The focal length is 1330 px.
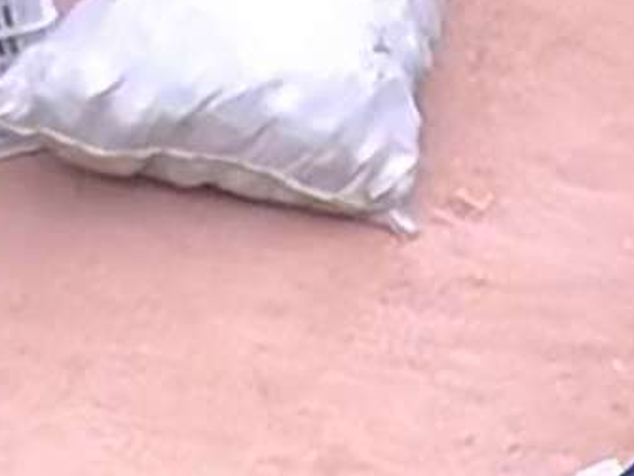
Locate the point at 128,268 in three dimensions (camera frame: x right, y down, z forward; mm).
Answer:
(-207, 33, 1455)

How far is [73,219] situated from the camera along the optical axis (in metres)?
1.541

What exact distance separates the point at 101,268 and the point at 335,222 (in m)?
0.269

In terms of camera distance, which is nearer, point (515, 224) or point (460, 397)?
point (460, 397)

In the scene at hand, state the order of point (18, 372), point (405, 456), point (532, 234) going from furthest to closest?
point (532, 234), point (18, 372), point (405, 456)

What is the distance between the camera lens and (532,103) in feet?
5.668

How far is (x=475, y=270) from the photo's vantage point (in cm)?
142.2

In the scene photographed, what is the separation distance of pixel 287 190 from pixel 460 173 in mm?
216

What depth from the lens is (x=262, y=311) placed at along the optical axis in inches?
54.22

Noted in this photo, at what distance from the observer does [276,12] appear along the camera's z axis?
1.517 meters

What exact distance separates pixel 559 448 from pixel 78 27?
2.382 ft

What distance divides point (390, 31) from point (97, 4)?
337 mm

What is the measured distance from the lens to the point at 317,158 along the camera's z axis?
1.451m

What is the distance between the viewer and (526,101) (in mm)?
1742

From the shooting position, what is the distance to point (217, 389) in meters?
1.282

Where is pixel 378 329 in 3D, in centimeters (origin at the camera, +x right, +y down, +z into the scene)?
(6.1, 9.1, 133.2)

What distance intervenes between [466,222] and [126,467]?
50.2 cm

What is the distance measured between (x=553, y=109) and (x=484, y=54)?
16.4 centimetres

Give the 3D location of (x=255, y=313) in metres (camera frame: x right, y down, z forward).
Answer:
(-0.064, 0.078, 1.377)

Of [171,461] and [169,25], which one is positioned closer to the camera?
[171,461]

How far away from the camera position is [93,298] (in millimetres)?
1411

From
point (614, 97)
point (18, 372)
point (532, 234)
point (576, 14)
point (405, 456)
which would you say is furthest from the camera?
point (576, 14)

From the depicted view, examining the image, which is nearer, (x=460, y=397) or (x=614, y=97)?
(x=460, y=397)
